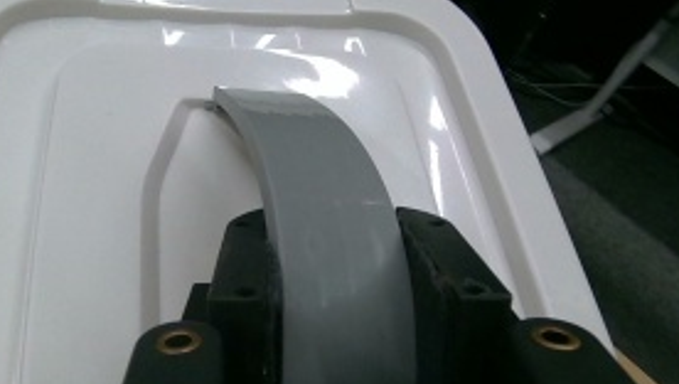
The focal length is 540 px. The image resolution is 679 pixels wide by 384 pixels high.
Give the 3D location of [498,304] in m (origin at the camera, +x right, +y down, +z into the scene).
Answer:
(0.021, 0.015, 0.074)

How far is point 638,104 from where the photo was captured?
1.901 metres

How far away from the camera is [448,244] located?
3.50 inches

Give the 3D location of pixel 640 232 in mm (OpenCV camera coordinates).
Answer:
(862, 119, 1608)

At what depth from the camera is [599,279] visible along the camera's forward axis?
143.0 cm

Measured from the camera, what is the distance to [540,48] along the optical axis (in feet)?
6.434

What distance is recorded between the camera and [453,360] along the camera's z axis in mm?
75

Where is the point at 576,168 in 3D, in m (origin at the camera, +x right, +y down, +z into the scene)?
(0.725, -0.070, 1.715)

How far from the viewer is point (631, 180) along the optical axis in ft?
5.791

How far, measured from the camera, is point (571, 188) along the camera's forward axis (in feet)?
5.407

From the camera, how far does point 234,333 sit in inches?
2.83

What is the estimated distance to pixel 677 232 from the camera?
65.40 inches

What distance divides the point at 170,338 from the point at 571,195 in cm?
170.7

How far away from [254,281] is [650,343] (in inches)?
59.81

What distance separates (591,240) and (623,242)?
0.110 m

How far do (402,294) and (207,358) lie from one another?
0.034m

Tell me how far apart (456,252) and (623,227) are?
170.7 centimetres
